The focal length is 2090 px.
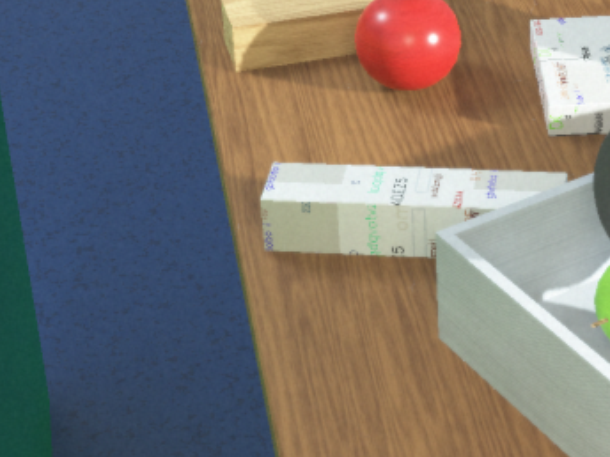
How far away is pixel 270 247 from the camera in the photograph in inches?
51.87

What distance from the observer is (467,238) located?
119.6 centimetres

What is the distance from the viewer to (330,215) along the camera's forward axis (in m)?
1.30

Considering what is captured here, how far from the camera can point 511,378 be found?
3.827 ft
